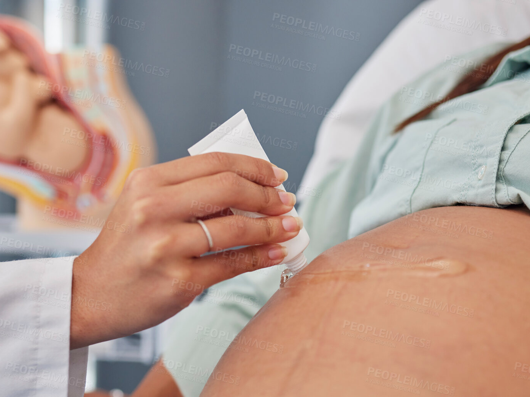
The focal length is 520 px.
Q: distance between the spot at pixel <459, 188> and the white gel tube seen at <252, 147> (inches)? Roughly 7.1 in
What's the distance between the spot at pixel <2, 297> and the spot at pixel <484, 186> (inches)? Roughly 13.5 in
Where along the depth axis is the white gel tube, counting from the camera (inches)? Roughly 13.1 in
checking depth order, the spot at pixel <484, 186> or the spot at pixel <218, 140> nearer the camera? The spot at pixel <218, 140>
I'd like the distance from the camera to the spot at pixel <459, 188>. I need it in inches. Roughly 16.1 in
